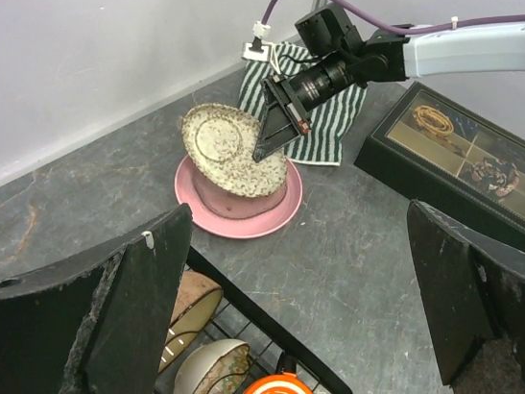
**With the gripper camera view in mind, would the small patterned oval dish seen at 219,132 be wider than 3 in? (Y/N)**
Y

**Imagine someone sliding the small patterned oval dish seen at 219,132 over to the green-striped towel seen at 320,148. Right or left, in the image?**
right

